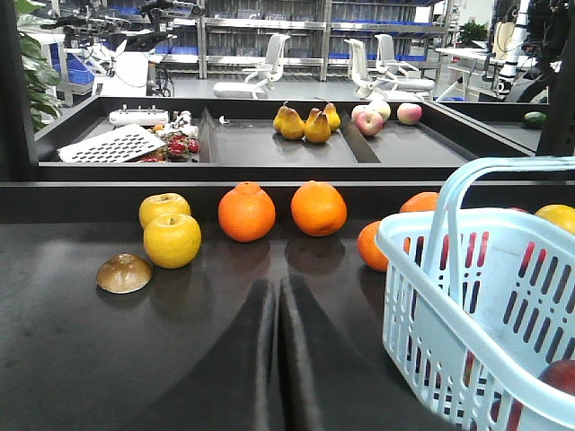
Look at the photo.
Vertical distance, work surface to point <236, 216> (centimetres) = 4.7
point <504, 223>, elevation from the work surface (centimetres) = 13.7
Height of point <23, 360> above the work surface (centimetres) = 0.0
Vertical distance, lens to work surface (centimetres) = 34.6
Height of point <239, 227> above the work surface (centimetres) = 3.1
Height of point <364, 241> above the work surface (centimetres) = 4.1
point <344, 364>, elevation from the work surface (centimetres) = 29.1
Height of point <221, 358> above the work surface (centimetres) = 28.9
